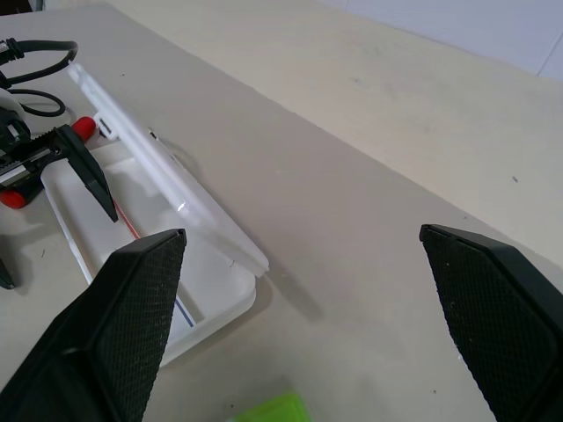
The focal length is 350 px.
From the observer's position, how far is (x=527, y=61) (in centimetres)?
48.9

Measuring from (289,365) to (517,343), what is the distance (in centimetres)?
14.3

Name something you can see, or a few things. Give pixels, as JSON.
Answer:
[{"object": "red marker", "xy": [84, 129]}]

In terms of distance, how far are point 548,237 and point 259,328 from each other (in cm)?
23.2

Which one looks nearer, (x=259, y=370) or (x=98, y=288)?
(x=98, y=288)

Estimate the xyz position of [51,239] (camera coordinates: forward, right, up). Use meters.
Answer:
(0.242, -0.159, -0.020)

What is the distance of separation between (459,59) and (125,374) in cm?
60.2

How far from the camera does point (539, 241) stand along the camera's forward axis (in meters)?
0.260

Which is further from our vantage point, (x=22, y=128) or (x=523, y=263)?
(x=22, y=128)

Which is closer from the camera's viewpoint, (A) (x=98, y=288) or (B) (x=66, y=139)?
(A) (x=98, y=288)

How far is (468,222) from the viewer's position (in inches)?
10.64

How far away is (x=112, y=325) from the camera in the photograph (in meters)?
0.060

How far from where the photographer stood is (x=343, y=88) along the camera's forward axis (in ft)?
1.397

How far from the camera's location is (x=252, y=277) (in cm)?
22.2

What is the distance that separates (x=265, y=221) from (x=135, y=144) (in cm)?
10.9

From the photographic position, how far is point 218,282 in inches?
8.67

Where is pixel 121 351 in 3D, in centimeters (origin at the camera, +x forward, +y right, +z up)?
(6.2, -2.8, -2.6)

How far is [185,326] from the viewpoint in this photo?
0.199 m
